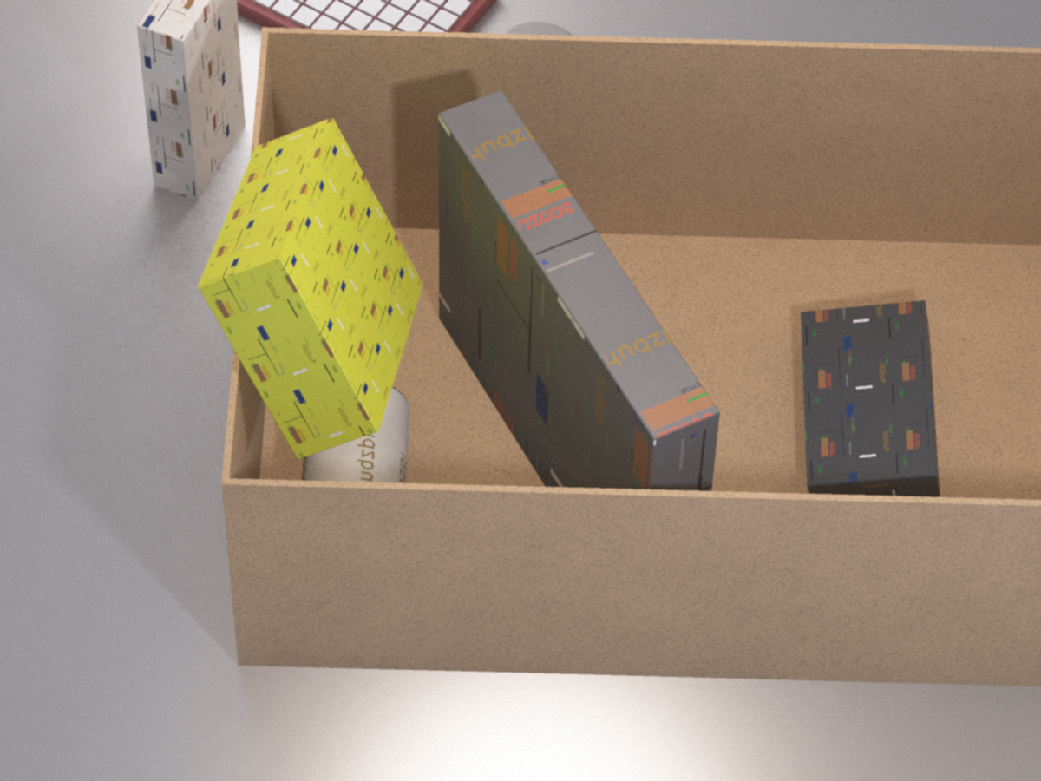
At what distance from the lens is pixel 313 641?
7.763 feet

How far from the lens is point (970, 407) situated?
253.4 cm

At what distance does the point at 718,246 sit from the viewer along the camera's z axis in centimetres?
262.2

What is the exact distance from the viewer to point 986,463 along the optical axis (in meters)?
2.50

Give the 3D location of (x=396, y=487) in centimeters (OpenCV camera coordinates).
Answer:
(-8.0, 6.3, 221.8)

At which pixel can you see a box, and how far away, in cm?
(313, 289), 223.5 cm

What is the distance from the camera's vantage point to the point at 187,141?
8.492ft

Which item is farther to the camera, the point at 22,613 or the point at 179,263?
the point at 179,263

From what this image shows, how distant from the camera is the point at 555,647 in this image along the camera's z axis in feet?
7.76

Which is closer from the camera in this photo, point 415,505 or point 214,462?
point 415,505

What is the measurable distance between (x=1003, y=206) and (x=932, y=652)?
1.319 ft

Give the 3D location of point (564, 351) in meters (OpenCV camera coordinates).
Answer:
(0.030, -0.027, 2.326)

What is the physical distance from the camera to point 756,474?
98.21 inches

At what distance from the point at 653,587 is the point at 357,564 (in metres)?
0.20

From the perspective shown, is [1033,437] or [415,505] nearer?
[415,505]

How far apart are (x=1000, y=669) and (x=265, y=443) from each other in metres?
0.56

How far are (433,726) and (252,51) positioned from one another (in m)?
0.64

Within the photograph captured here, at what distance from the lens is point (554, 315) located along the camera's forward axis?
231.6 centimetres
